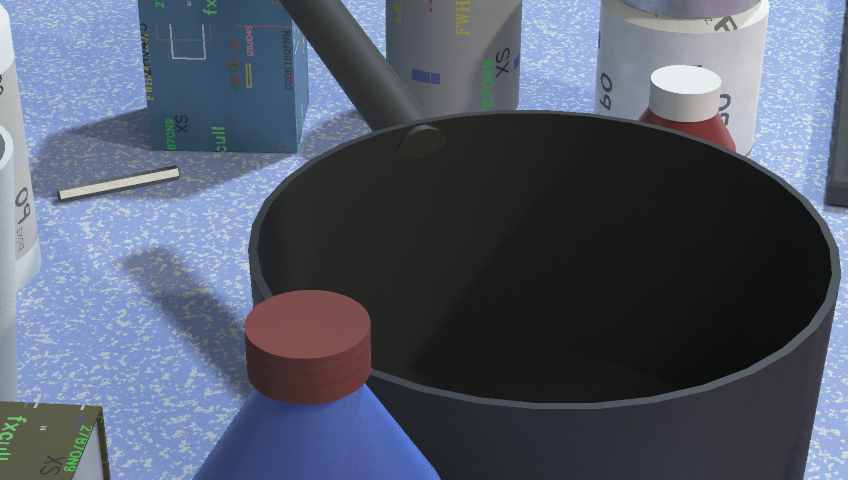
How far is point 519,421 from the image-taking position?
474 mm

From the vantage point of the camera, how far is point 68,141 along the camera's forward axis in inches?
34.36

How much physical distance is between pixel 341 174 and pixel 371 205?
24 mm

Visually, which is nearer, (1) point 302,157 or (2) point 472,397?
(2) point 472,397

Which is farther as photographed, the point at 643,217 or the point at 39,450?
the point at 643,217

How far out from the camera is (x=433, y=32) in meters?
0.847

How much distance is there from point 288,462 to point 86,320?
0.355 meters

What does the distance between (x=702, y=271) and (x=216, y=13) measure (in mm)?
308

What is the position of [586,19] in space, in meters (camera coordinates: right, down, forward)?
(0.102, -0.138, 1.022)

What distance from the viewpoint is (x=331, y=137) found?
2.880 feet

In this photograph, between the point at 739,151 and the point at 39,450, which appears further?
the point at 739,151

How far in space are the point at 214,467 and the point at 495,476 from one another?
0.112 m

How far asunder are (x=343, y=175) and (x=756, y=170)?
6.07 inches

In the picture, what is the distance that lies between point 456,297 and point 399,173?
0.067m

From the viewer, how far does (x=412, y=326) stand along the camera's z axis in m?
0.674

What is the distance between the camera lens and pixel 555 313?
68.3 centimetres

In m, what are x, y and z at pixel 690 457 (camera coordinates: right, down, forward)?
(0.080, 0.065, 0.490)

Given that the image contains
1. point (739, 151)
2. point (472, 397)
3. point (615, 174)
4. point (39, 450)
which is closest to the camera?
point (472, 397)

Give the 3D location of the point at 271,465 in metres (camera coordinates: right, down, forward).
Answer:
(-0.036, 0.054, 0.388)

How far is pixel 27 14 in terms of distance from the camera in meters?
1.026

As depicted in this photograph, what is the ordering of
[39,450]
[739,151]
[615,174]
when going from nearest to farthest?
[39,450] < [615,174] < [739,151]

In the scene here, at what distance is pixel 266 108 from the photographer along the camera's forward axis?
2.782ft

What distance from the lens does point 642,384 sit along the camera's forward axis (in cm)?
67.3
